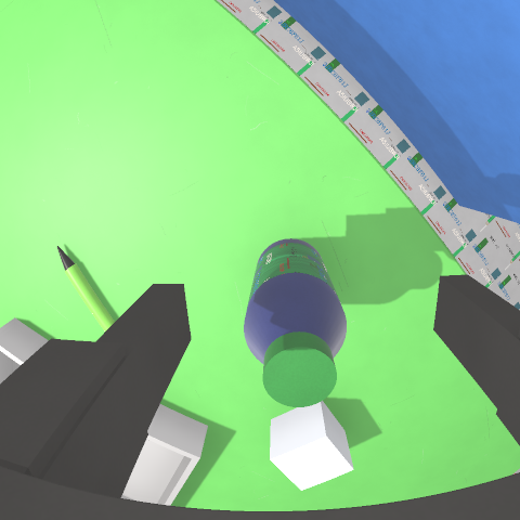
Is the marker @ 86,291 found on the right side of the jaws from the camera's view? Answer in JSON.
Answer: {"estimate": false}
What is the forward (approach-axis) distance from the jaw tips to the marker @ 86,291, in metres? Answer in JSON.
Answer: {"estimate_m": 0.125}
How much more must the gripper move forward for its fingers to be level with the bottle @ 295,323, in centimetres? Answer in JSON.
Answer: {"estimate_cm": 1.5}
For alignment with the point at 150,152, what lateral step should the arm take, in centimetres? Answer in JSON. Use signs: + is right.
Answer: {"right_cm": -11.4}
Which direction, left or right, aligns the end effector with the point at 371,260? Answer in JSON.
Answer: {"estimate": "right"}
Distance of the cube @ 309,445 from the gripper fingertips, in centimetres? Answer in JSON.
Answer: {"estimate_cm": 18.2}
